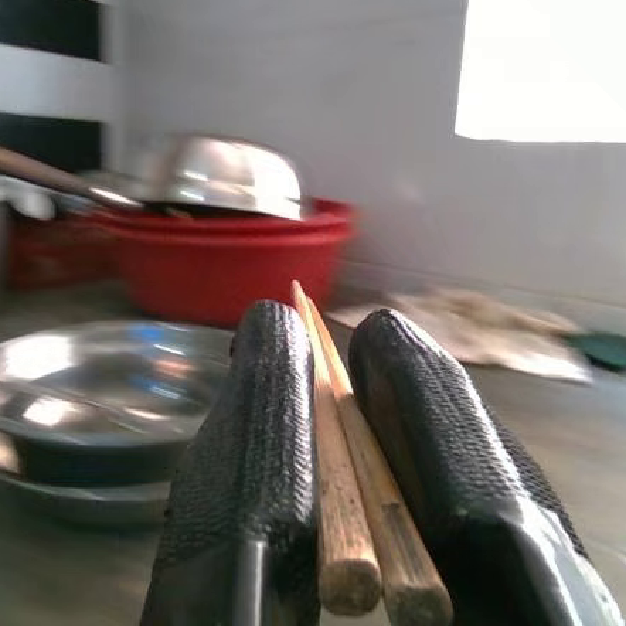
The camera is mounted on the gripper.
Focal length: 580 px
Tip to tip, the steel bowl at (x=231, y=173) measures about 16 cm.
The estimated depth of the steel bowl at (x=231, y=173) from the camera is 57 cm.
